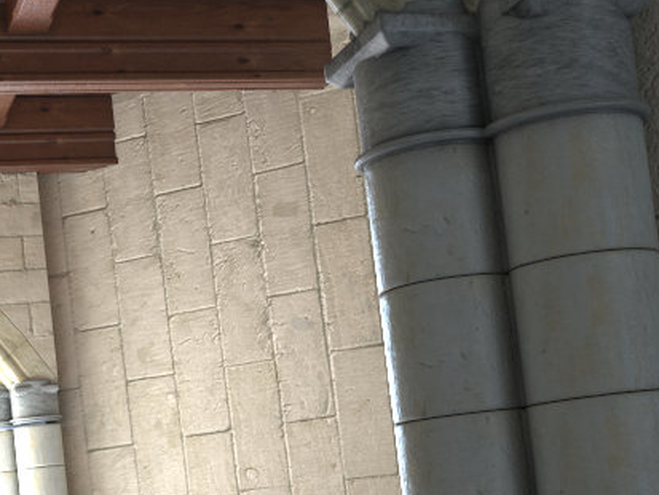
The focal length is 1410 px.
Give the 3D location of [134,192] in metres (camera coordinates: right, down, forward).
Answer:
(-1.09, -0.30, 7.97)

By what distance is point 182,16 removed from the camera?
6.73 metres

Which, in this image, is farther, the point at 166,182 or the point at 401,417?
the point at 166,182

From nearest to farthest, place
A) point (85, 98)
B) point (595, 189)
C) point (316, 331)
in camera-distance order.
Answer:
1. point (595, 189)
2. point (316, 331)
3. point (85, 98)

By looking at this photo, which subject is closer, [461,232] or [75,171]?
[461,232]

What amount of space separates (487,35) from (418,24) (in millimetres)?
117

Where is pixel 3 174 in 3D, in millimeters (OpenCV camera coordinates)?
(-1817, -402, 7925)

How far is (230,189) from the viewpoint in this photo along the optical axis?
25.3ft

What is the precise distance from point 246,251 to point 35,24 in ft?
6.03

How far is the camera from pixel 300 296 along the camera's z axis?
7478 mm

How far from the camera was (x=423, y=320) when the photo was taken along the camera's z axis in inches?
94.9

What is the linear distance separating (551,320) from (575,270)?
0.29 ft

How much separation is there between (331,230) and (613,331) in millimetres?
5180

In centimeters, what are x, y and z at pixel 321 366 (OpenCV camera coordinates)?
(-4, 62, 738)

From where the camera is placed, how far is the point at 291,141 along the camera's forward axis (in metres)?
7.61

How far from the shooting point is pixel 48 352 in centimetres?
780

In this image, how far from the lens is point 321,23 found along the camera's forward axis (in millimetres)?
6981

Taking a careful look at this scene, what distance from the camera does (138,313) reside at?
787 centimetres

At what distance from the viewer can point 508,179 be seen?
241 centimetres

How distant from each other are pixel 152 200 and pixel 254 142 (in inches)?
27.1

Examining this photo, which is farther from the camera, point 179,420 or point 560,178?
point 179,420

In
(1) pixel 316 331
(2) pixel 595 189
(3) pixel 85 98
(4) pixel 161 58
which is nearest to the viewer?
(2) pixel 595 189

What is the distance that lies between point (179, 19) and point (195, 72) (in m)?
0.26
